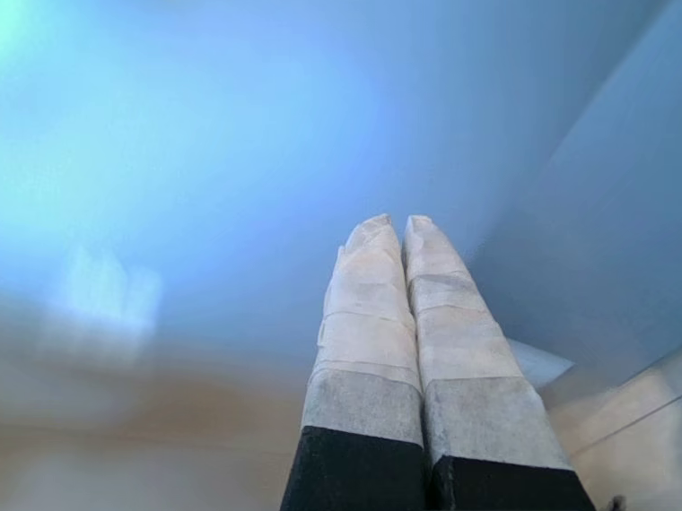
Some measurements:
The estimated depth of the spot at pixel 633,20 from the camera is 50 centimeters.
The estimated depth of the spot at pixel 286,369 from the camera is 79 centimeters.
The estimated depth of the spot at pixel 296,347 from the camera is 74 centimeters.
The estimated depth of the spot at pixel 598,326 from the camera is 88 centimeters.
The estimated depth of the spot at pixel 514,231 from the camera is 66 centimeters.
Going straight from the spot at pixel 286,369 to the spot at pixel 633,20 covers 57 centimeters.
